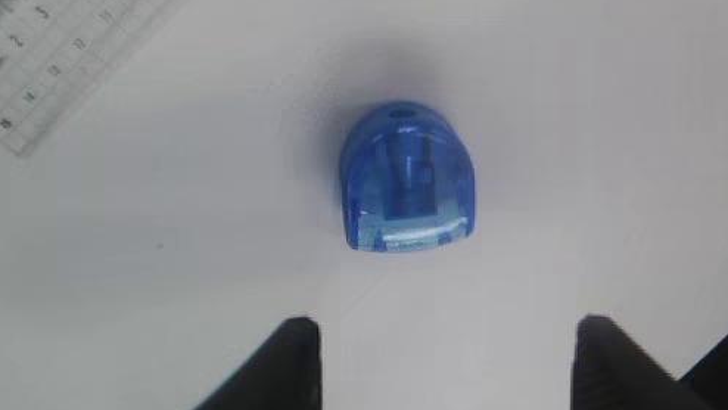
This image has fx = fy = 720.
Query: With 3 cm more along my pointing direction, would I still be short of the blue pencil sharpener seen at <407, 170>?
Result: yes
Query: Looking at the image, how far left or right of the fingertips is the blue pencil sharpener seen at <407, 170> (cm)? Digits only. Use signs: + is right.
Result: -1.0
